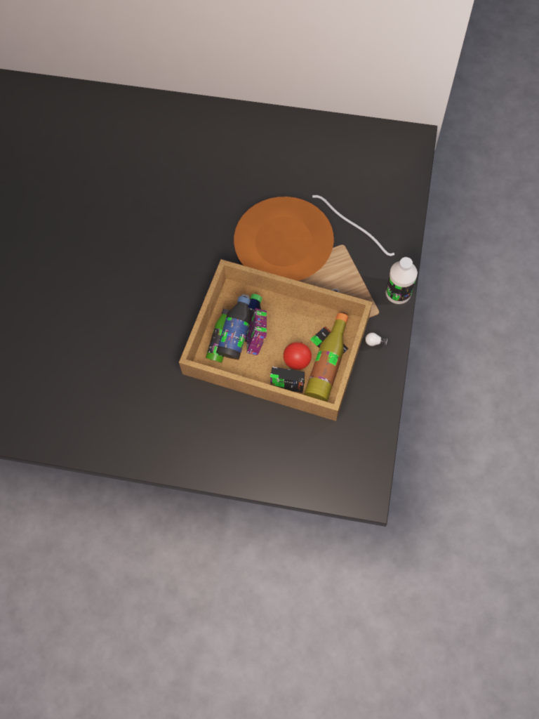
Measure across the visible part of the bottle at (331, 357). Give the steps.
True size ~ 5.8 cm
Opposite edges: (317, 352), (340, 360)
Apparent size = sqrt((340 - 317)**2 + (360 - 352)**2) = 24 px
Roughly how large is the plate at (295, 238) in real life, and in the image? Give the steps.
True size ~ 26.3 cm
Opposite edges: (238, 222), (332, 249)
Apparent size = sqrt((332 - 238)**2 + (249 - 222)**2) = 98 px
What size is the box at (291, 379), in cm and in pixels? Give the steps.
True size ~ 8.0 cm
Opposite edges: (270, 376), (304, 382)
Apparent size = sqrt((304 - 270)**2 + (382 - 376)**2) = 35 px
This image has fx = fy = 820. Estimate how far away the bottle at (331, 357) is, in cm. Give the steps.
Distance from the camera = focal length * true size / apparent size = 820 * 5.8 / 24 = 198.2 cm
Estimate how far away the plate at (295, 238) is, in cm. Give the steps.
Distance from the camera = focal length * true size / apparent size = 820 * 26.3 / 98 = 220.1 cm
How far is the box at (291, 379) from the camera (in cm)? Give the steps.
Distance from the camera = focal length * true size / apparent size = 820 * 8.0 / 35 = 187.4 cm
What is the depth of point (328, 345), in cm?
200.0
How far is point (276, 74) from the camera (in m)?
2.26
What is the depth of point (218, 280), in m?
2.07
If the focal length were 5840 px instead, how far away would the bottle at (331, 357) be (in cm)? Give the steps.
Distance from the camera = focal length * true size / apparent size = 5840 * 5.8 / 24 = 1411.3 cm
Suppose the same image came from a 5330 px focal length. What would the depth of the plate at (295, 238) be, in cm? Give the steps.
Distance from the camera = focal length * true size / apparent size = 5330 * 26.3 / 98 = 1430.4 cm
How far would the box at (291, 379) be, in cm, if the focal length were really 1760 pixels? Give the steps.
Distance from the camera = focal length * true size / apparent size = 1760 * 8.0 / 35 = 402.3 cm
